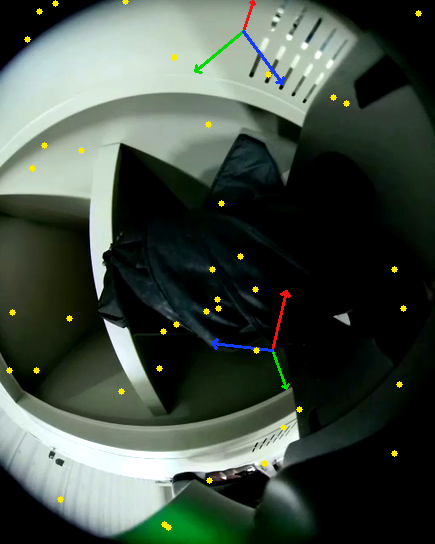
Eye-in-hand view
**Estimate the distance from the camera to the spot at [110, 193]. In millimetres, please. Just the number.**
79

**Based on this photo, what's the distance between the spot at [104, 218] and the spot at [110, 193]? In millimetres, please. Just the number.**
23

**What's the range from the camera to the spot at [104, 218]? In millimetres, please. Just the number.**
80

